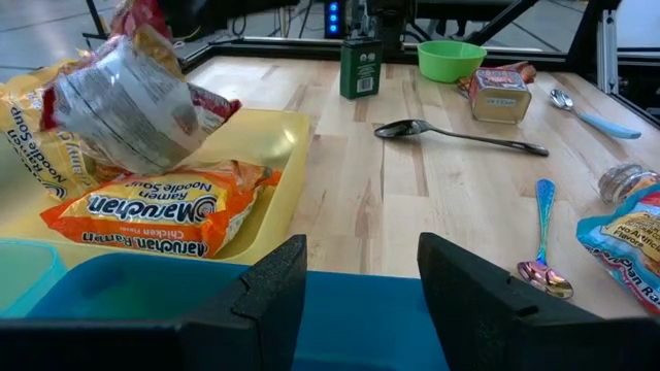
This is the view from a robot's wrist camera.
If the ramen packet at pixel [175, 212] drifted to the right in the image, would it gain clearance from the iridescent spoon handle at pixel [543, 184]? No.
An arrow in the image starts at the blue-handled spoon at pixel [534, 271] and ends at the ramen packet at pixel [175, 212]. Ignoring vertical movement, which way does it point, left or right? Left.
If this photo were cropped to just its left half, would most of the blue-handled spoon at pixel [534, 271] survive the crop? No.
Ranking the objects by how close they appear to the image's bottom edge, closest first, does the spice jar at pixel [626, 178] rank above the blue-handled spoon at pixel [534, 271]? No.
